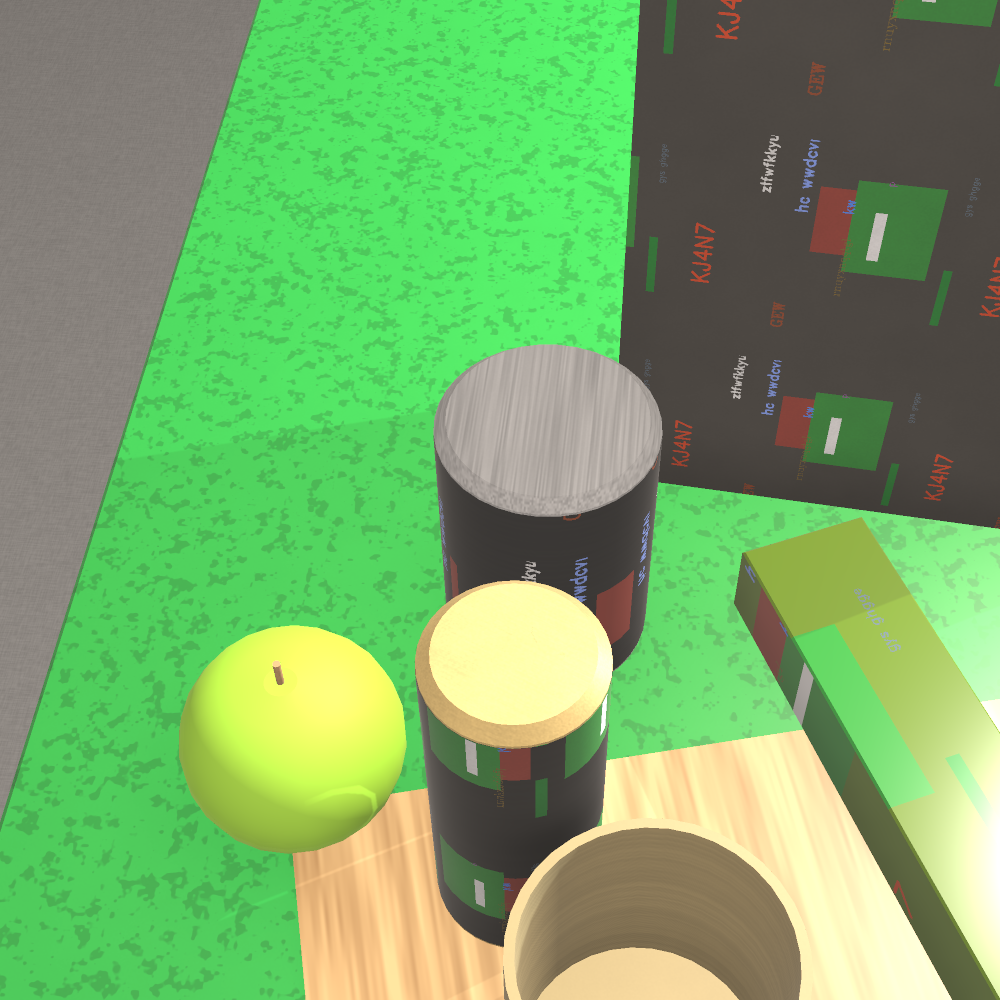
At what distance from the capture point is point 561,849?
0.43 m

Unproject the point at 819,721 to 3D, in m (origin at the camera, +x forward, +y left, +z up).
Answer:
(0.535, -0.109, -0.076)

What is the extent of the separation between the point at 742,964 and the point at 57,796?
241mm

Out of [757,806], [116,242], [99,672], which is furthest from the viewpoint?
[116,242]

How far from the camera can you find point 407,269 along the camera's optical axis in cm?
71.0

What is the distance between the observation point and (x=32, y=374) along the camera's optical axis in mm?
1692

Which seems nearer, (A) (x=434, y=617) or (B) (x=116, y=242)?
(A) (x=434, y=617)

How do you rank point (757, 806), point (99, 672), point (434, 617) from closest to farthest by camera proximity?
point (434, 617), point (757, 806), point (99, 672)

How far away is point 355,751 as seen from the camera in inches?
19.15

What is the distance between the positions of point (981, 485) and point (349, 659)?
0.834 ft

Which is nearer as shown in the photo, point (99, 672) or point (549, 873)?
point (549, 873)

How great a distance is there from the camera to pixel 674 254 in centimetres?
53.4

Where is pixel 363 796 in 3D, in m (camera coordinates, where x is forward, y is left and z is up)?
(0.492, 0.043, -0.093)

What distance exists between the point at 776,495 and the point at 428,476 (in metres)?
0.14

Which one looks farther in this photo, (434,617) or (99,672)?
(99,672)

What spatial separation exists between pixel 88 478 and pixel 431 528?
1.06 metres

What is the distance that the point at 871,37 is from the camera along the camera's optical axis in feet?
1.50

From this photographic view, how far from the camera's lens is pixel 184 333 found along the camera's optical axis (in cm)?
68.7

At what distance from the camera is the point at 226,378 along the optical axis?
2.194 ft

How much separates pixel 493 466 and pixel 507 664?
0.309 ft

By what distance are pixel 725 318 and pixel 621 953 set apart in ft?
0.72

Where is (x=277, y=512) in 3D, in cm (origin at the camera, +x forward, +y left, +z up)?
(62.2, 8.8, -0.5)

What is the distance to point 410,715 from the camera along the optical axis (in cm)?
56.1
